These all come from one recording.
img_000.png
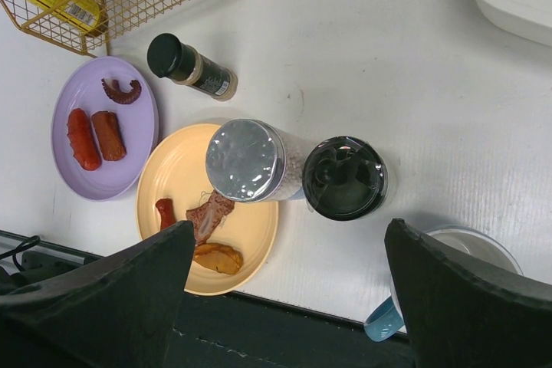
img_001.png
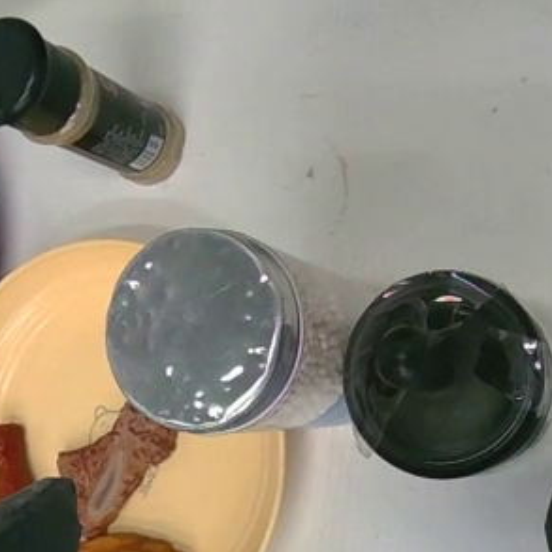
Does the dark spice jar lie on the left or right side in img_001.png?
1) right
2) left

2

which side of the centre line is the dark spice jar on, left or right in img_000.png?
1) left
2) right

1

